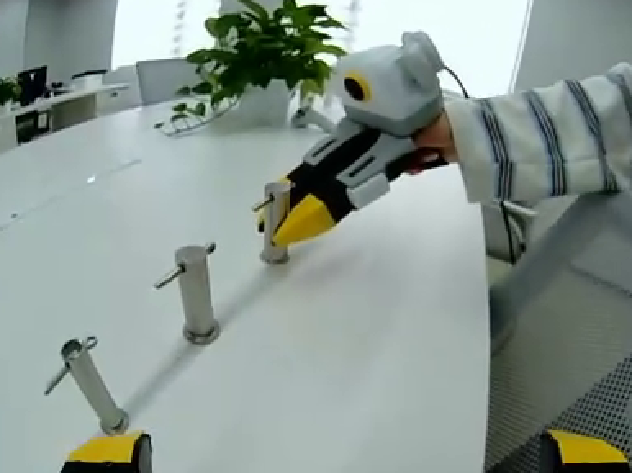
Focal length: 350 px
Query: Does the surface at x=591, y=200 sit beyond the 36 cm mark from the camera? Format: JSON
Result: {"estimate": false}
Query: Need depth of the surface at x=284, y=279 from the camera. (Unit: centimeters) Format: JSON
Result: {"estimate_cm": 29.6}
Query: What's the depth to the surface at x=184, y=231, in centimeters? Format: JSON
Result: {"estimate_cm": 35.0}
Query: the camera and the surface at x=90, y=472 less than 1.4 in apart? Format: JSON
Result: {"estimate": false}
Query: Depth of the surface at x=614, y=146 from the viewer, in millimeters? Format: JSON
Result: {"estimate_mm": 209}
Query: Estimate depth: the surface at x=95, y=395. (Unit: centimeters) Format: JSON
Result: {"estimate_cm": 13.5}
